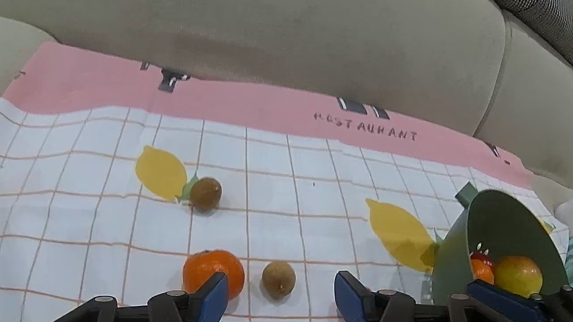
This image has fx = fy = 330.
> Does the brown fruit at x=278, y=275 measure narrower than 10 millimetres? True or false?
false
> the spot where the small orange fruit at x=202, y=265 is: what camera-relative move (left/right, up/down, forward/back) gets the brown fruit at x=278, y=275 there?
50 millimetres to the left, 12 millimetres up, 28 millimetres back
